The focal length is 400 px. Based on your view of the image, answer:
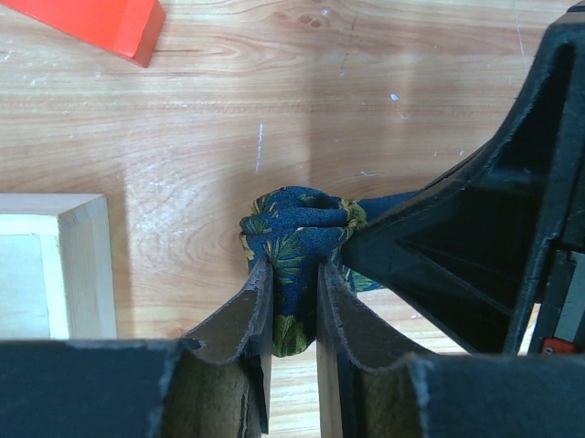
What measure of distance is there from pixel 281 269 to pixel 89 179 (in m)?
0.108

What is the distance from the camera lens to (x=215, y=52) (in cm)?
17.9

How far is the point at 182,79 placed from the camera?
0.179 metres

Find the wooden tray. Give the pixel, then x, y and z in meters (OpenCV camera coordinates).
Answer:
[85,265], at (-0.081, 0.018, 0.156)

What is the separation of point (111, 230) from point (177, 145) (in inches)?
2.00

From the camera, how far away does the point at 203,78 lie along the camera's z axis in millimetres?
180

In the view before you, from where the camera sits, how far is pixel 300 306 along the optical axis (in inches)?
5.19

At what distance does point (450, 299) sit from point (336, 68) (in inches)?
4.60

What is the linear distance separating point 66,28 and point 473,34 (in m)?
0.185

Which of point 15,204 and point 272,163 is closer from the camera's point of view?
point 15,204

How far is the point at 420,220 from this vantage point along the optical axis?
133mm

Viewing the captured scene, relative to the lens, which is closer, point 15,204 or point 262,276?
point 262,276

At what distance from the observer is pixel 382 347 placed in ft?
0.238

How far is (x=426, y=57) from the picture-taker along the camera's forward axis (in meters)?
0.193

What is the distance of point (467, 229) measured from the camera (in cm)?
12.4

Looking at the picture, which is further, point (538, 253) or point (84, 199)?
point (84, 199)

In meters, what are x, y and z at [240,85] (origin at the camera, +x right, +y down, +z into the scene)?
(-0.024, -0.062, 0.183)

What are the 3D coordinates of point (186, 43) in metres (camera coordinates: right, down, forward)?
(-0.047, -0.078, 0.176)
